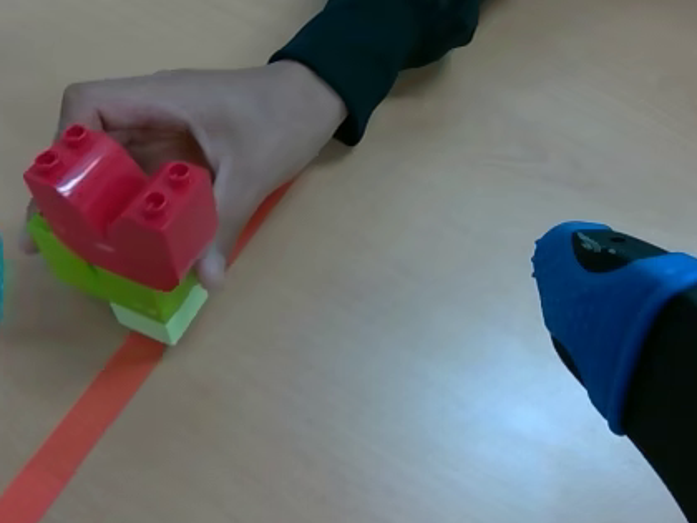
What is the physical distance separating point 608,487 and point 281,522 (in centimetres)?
15.3

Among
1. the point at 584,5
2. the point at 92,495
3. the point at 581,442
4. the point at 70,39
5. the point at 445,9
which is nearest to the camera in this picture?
the point at 92,495

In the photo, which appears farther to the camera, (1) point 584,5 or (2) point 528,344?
(1) point 584,5

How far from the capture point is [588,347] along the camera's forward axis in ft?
0.325

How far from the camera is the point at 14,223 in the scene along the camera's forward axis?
34.3 centimetres

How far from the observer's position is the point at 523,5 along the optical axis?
455mm

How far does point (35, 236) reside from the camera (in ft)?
0.905

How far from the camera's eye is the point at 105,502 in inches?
11.28

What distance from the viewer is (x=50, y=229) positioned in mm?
262

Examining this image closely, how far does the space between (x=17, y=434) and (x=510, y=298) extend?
0.824 feet

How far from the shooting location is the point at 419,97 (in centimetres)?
40.8

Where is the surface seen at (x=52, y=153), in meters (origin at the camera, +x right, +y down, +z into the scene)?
(-0.109, -0.040, 0.233)

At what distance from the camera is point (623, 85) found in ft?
1.405

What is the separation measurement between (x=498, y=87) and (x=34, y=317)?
0.307m

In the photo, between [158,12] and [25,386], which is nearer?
[25,386]

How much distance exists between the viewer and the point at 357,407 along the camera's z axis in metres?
0.317

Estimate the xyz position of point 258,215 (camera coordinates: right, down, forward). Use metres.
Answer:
(-0.050, -0.026, 0.359)

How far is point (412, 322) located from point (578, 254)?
0.790 ft

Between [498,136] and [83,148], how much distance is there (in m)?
0.254

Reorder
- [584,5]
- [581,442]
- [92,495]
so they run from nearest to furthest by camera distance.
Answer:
[92,495] < [581,442] < [584,5]

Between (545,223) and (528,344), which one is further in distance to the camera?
(545,223)

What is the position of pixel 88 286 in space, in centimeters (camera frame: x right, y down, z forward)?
(-11.8, 1.1, 29.1)

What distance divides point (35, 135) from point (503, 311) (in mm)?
283
